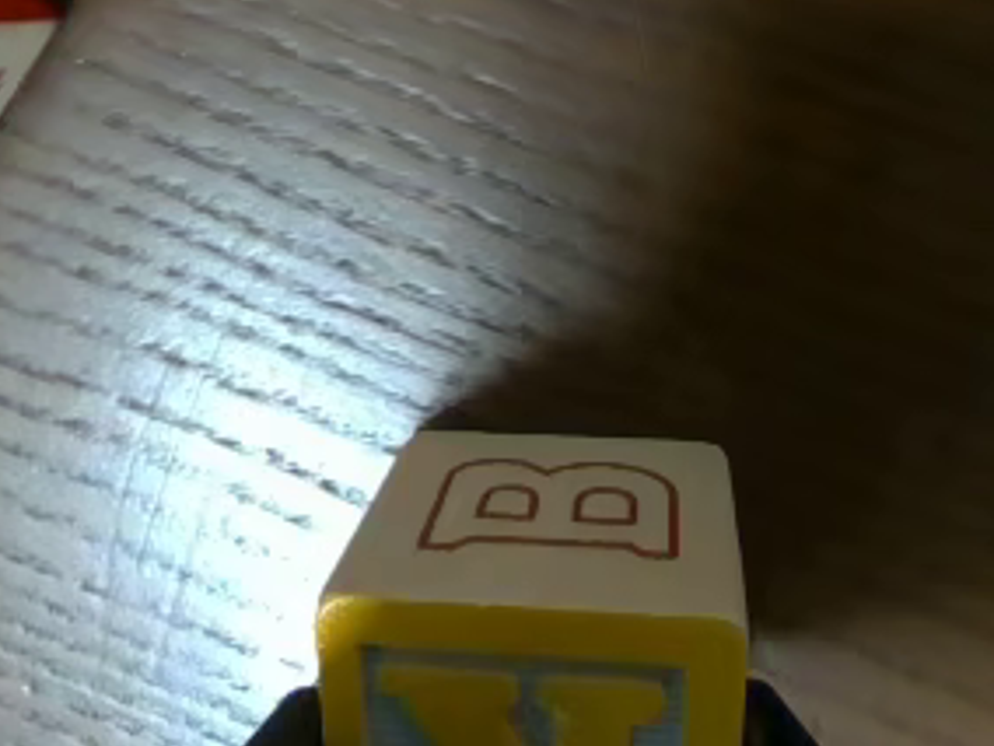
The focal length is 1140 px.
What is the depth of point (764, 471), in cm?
10.4
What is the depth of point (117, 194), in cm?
10.4
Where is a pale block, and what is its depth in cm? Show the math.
Pixel: (533, 607)
Opposite edges: (323, 689), (739, 709)
Apparent size = √((739 − 323)² + (709 − 689)²) = 416 px
Actual size ≈ 2.9 cm
Depth = focal length × actual size ÷ apparent size = 1140 × 2.9 ÷ 416 = 7.9 cm
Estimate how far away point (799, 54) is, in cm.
9.2
